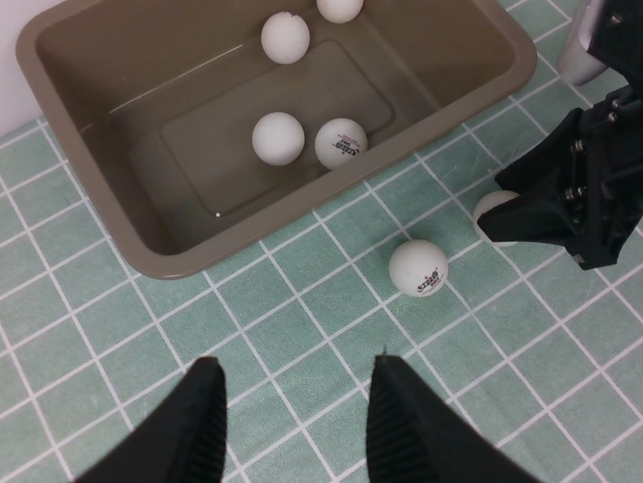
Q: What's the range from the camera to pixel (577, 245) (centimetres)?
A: Roughly 35.8 centimetres.
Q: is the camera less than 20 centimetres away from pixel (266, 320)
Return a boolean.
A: false
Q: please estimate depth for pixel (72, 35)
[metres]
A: 0.434 metres or so.
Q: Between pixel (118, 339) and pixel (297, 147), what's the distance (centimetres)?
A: 19.3 centimetres or so.
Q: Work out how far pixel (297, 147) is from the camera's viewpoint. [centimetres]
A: It's 46.3 centimetres away.
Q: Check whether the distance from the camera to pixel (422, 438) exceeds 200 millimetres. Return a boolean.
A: false
